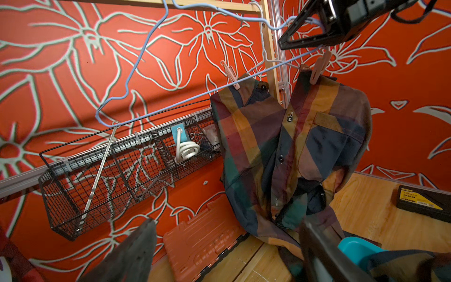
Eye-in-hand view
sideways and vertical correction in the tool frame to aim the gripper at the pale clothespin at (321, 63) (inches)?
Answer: right by 6.7 in, then up by 2.7 in
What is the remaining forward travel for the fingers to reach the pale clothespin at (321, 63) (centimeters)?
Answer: 24.8 cm
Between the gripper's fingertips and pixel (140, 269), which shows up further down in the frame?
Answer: pixel (140, 269)
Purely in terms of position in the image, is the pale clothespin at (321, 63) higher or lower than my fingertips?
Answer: higher
